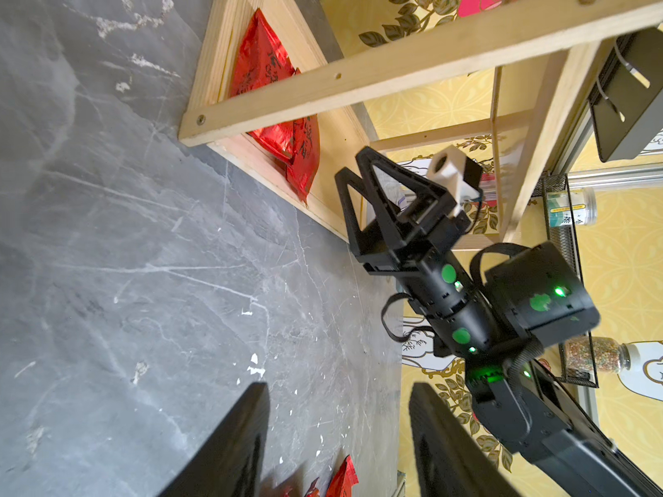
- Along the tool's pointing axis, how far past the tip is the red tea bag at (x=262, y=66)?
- Something like 15.9 cm.
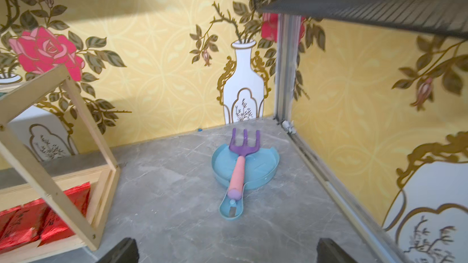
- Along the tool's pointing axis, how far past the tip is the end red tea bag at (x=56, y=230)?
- Something like 14.8 cm.
